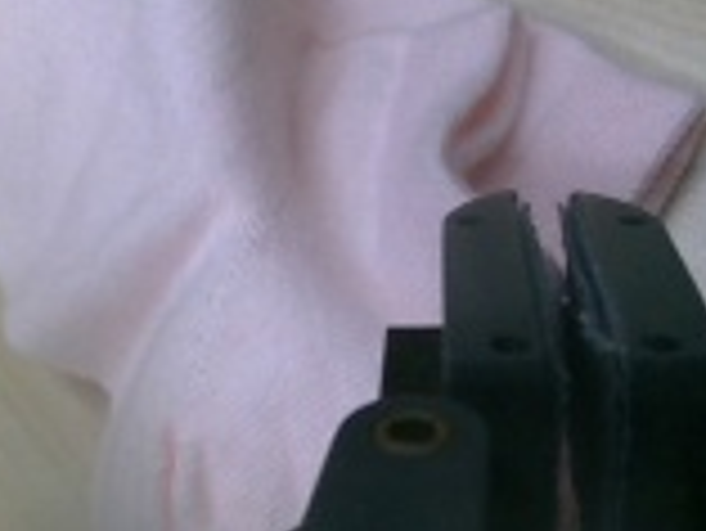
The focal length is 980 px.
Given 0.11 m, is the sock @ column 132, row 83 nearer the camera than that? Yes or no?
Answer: no
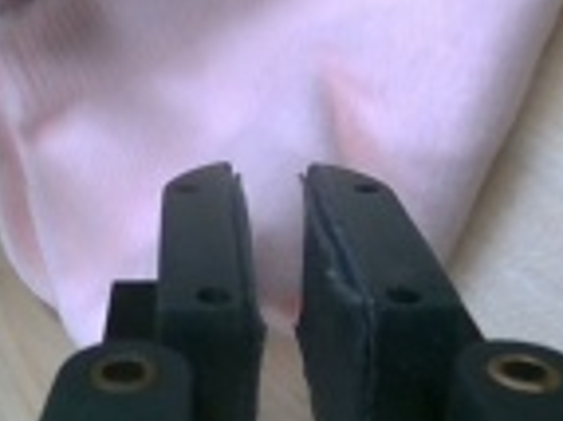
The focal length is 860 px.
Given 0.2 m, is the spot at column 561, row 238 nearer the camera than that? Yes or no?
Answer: yes
